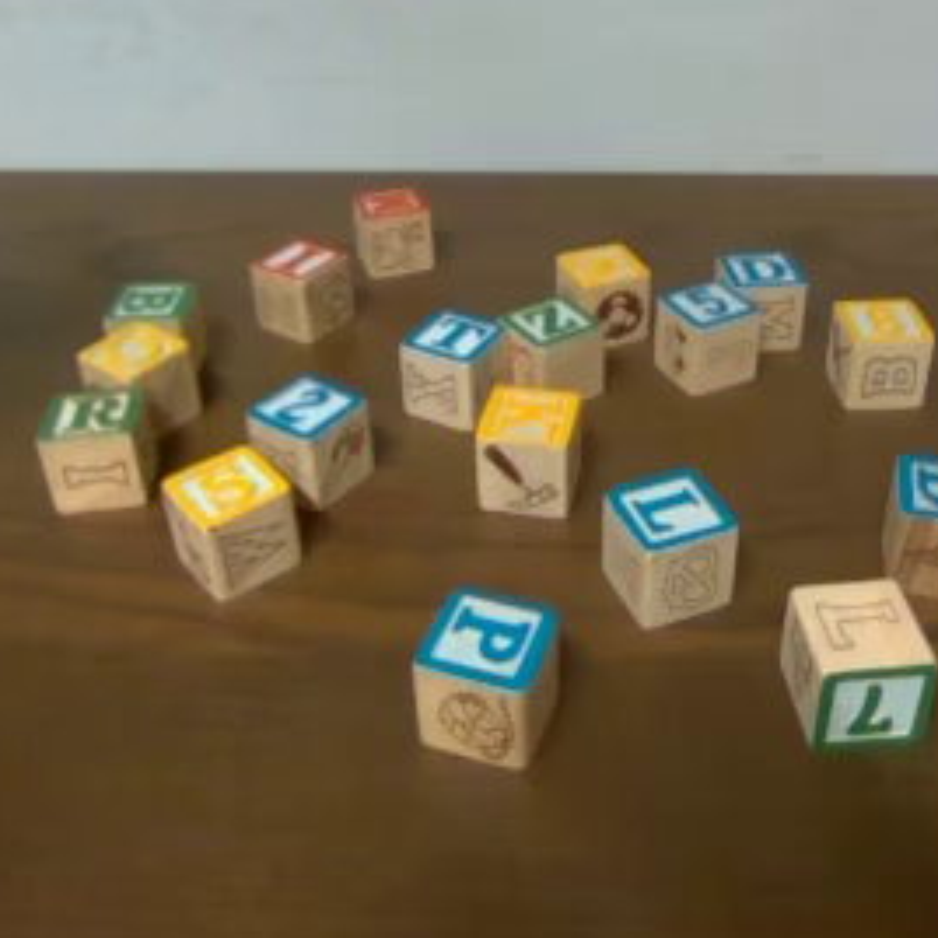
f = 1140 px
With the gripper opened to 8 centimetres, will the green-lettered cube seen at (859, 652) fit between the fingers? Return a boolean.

True

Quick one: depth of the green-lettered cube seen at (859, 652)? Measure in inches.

I'd say 11.2 inches.

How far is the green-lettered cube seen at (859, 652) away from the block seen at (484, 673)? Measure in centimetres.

It comes to 9.4 centimetres.

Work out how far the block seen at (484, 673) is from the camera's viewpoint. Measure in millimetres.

Somewhere near 280 millimetres.

